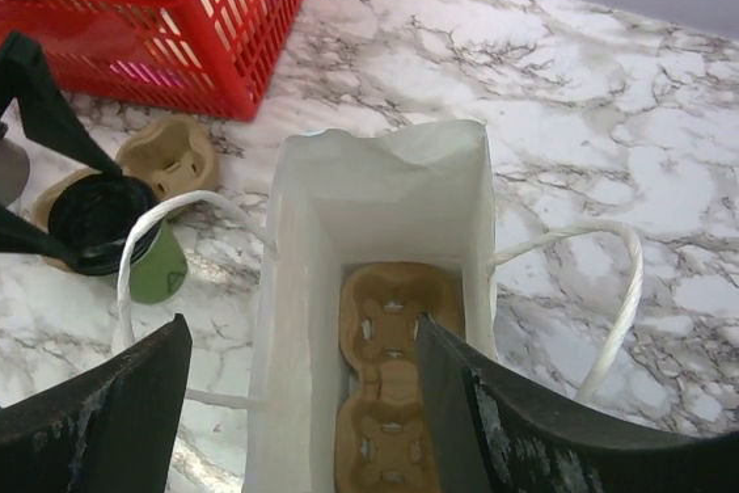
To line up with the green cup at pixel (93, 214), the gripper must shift left.
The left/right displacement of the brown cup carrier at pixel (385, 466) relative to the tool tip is 6 cm right.
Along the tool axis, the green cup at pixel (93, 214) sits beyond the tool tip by 21 cm.
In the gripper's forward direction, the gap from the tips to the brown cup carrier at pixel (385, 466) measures 7 cm.
